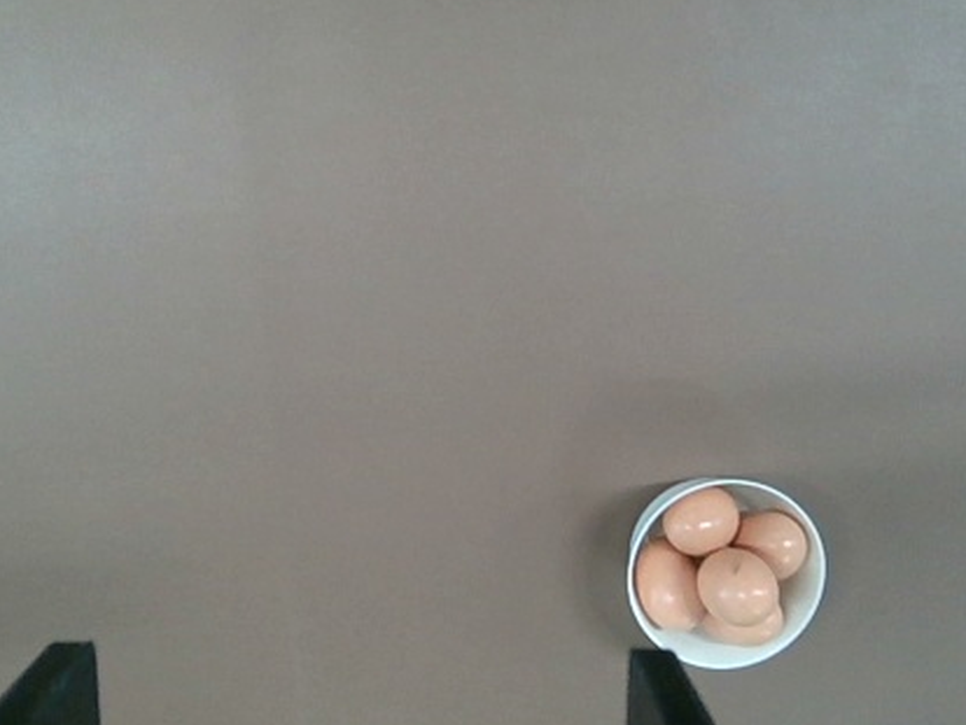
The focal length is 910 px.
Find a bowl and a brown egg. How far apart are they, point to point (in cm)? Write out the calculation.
Bowl: pixel (806, 586), depth ≈ 54.0 cm
Brown egg: pixel (701, 523), depth ≈ 52.9 cm
Gap across the image ≈ 7.8 cm
Depth gap = 54.0 - 52.9 = 1.1 cm
Total distance = √(gap across the image² + depth gap²) = √(7.8² + 1.1²) = 7.9 cm
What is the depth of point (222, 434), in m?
0.571
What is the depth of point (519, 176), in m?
0.551
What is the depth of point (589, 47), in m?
0.542
